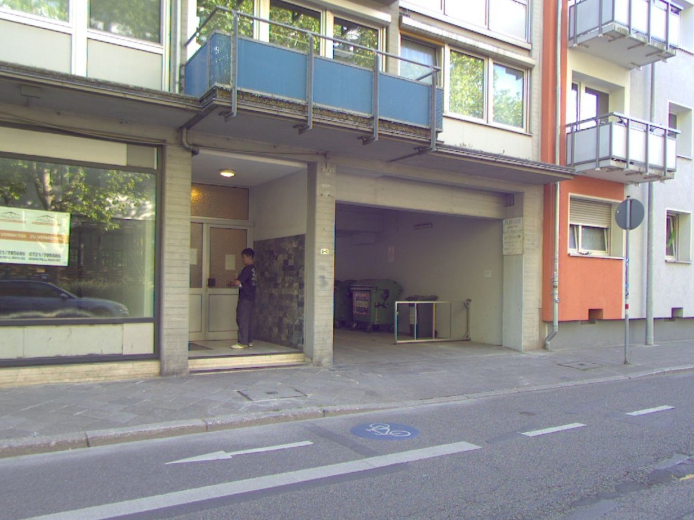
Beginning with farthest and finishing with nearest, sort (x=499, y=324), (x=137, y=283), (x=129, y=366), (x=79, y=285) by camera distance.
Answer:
(x=79, y=285), (x=499, y=324), (x=137, y=283), (x=129, y=366)

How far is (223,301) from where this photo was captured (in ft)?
36.4

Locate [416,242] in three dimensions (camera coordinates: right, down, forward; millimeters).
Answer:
(1876, -478, 15425)

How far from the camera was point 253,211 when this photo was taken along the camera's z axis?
11331 millimetres

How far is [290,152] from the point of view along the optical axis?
9222mm

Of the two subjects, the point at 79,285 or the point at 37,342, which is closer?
the point at 37,342

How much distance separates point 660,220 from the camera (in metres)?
15.2

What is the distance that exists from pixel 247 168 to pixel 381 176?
8.67ft

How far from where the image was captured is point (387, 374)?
29.0ft

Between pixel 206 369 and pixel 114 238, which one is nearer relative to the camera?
pixel 206 369

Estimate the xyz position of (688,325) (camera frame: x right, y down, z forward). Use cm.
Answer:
(966, 181, 1635)

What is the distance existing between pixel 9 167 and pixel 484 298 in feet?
33.2

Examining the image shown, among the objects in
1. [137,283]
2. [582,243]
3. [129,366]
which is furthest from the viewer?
[582,243]

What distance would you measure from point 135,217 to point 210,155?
1.56m

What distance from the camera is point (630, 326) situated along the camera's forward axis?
1468cm

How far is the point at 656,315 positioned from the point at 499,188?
638 centimetres

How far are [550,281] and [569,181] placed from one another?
2326 millimetres

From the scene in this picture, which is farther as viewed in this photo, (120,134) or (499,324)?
(499,324)

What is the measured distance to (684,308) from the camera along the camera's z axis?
52.0 feet

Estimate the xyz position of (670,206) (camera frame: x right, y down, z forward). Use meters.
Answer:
(8.64, -1.37, 15.52)

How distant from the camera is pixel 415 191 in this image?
1141 cm

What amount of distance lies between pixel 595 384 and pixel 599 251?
574cm

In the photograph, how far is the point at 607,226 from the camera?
1435 cm
